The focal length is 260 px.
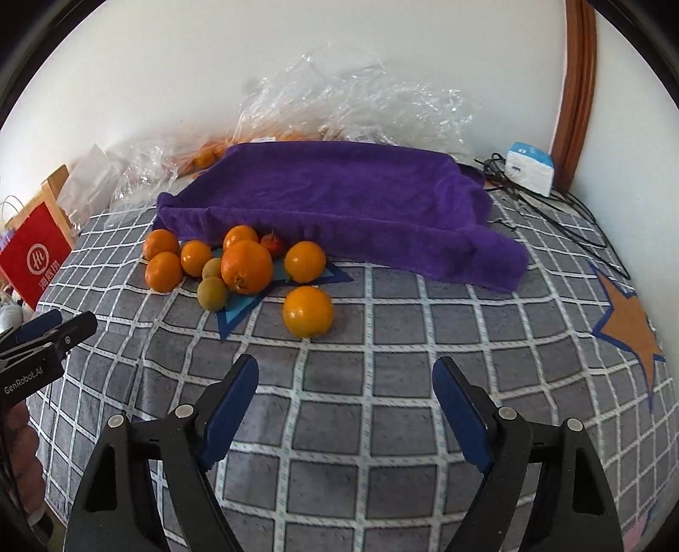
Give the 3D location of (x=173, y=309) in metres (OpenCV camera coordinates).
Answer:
(-0.146, 0.017, 0.189)

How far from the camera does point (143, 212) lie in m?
0.30

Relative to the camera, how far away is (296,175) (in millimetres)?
335

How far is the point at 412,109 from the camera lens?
1.159 feet

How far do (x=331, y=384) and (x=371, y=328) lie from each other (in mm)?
49

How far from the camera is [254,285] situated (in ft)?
0.62

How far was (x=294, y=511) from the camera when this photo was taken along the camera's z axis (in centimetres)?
9.9

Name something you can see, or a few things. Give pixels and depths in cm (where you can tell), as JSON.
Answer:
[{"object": "white-blue box", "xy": [531, 168], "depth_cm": 31.6}, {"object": "small red fruit", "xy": [273, 243]}, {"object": "tray", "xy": [340, 191], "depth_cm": 29.7}]

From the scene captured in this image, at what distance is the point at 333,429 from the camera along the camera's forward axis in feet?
0.43

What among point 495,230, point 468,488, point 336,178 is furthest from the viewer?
point 336,178

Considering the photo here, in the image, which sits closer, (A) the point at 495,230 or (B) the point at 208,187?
(A) the point at 495,230

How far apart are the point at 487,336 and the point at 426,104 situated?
0.38 metres

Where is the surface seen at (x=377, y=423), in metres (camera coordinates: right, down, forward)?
(0.018, 0.076, 0.134)

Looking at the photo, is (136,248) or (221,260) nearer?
(221,260)

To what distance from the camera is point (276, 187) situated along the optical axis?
314 millimetres

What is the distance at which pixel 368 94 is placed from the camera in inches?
14.34

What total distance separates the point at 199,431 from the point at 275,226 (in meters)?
0.18

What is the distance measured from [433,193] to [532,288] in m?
0.17
